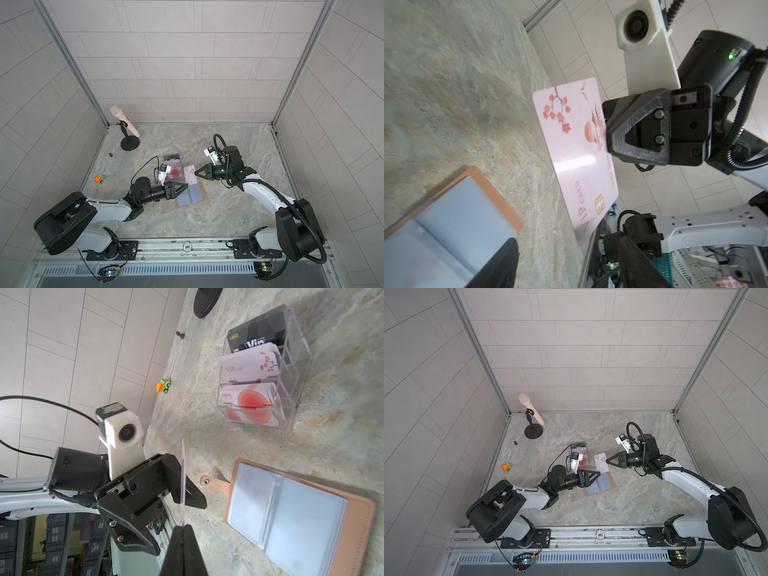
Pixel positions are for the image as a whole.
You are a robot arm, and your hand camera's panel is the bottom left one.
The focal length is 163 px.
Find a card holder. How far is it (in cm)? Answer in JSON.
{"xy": [361, 518], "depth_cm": 15.0}
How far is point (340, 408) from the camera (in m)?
0.179
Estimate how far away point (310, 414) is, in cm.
20.2
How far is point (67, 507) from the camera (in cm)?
32.4
